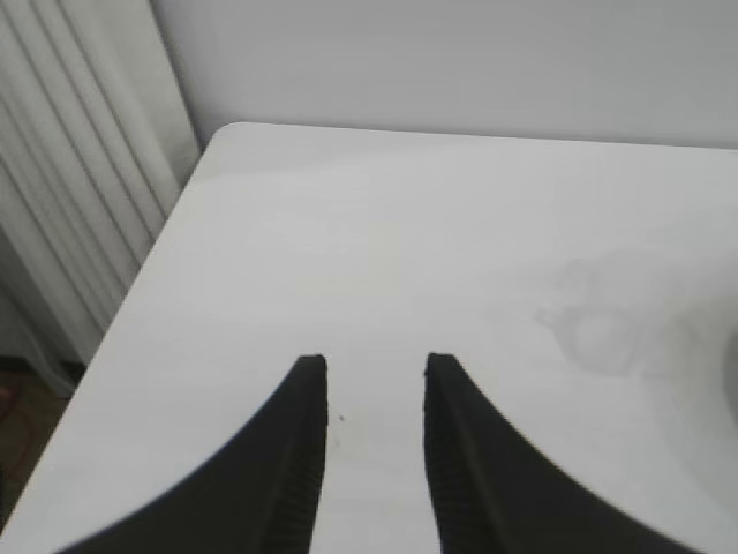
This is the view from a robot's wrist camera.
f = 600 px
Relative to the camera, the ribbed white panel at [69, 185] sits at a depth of 22.7 inches.
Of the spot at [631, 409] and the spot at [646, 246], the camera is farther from the spot at [646, 246].
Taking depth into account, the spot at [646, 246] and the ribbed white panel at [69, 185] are 21.5 inches apart.
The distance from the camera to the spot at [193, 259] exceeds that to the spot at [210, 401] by 4.0 inches.
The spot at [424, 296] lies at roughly 20.5 inches from the camera.
